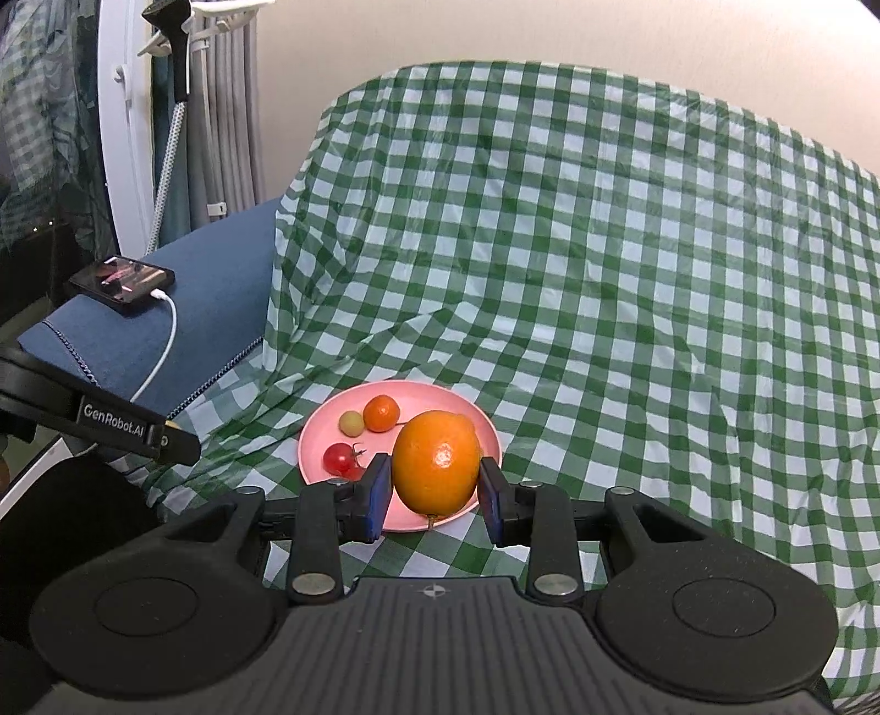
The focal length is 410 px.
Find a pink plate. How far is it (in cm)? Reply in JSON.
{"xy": [417, 398], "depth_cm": 47.5}
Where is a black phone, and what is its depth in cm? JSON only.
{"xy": [117, 281], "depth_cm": 34.9}
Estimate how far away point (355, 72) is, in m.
0.805
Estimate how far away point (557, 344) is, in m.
0.596
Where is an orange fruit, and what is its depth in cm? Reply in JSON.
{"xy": [435, 455], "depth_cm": 13.5}
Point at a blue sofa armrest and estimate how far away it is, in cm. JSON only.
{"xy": [221, 264], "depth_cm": 45.5}
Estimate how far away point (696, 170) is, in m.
0.550
